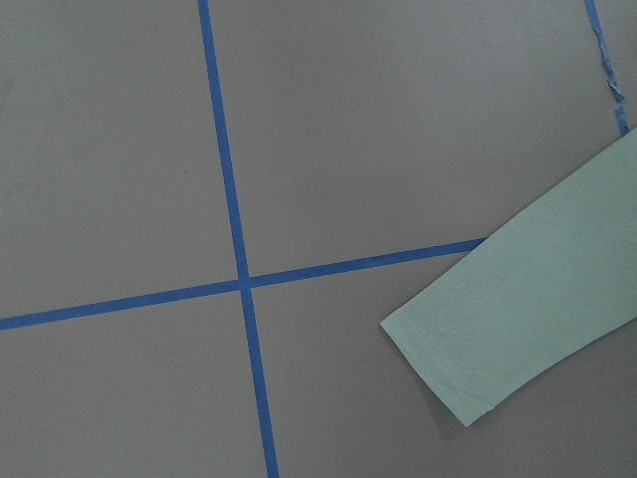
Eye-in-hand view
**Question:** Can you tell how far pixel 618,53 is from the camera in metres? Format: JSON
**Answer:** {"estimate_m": 0.48}

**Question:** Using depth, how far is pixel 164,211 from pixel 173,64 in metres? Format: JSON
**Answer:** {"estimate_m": 0.15}

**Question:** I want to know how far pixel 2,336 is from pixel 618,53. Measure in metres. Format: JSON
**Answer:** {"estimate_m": 0.66}

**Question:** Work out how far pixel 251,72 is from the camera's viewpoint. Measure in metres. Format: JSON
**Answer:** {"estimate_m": 0.45}

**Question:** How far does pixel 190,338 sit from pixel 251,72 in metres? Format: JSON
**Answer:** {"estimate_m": 0.26}

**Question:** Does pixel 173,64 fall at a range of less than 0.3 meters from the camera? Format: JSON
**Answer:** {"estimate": false}

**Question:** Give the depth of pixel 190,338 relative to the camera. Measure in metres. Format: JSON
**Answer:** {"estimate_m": 0.42}

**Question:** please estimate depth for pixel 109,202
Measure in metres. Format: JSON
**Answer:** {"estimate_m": 0.43}

